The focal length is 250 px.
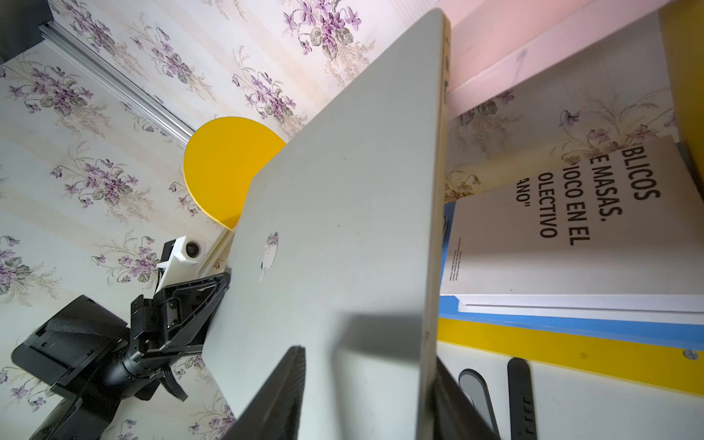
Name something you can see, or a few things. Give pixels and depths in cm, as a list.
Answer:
- white book (571, 228): 25.2 cm

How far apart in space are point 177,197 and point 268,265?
677 mm

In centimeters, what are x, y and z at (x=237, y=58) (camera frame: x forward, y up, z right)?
(46.9, 28.5, -22.1)

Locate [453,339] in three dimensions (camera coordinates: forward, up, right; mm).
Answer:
(461, -210, 186)

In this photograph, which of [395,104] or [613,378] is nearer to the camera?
[395,104]

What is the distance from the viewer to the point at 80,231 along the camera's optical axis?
1.879ft

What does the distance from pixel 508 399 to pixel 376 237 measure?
16.25 inches

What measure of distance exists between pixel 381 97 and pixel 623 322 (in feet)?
0.938

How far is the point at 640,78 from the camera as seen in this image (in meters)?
0.276

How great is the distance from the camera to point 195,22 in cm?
44.6

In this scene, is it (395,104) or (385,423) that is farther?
(395,104)

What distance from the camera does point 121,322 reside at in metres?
0.294

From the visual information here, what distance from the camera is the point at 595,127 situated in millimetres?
326

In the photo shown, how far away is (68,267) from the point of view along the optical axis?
55.3cm

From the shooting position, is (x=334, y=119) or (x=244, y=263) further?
(x=244, y=263)

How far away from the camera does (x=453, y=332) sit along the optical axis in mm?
466

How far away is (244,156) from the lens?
45.5cm

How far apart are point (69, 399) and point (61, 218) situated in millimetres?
505
